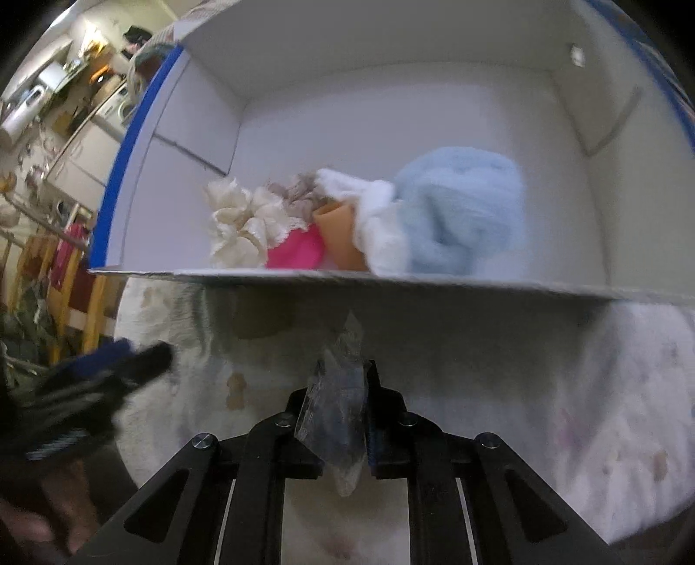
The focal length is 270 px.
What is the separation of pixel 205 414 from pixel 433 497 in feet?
0.620

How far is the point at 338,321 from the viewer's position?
165 millimetres

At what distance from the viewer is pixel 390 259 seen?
10.7cm

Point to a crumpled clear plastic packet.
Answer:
(348, 343)

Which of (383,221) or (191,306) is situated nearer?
(383,221)

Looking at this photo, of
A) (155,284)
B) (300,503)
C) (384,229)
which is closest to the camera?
(384,229)

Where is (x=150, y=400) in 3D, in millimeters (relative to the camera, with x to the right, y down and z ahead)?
(-192, 97, 198)

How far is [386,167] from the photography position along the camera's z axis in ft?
0.568

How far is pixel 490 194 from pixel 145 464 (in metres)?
0.343

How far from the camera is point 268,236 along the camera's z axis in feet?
0.431

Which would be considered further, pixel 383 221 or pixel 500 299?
pixel 500 299

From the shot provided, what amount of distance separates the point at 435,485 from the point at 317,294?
0.138 meters

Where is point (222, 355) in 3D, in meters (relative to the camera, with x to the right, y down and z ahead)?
(-0.095, 0.042, 0.188)

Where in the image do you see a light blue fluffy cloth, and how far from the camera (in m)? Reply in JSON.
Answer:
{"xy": [461, 217], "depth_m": 0.089}

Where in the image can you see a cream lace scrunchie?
(243,226)

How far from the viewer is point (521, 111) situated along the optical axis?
0.137 m

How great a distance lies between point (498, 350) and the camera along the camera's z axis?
0.135 meters

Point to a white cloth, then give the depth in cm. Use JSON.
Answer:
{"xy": [378, 217], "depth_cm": 11.8}

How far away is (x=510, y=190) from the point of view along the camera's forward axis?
0.095m

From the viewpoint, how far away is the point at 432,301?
0.152 m

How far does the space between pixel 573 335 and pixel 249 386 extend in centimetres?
21.9
